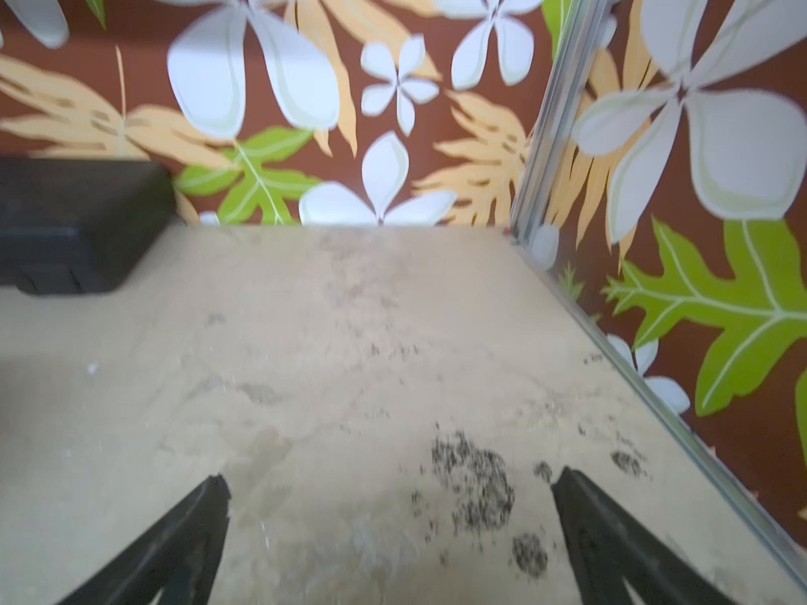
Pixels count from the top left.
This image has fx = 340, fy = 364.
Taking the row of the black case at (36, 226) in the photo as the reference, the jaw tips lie below it.
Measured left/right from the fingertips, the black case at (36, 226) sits 28.1 centimeters to the left.
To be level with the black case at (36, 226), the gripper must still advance 19.6 centimeters.
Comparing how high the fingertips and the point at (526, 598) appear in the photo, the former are higher.
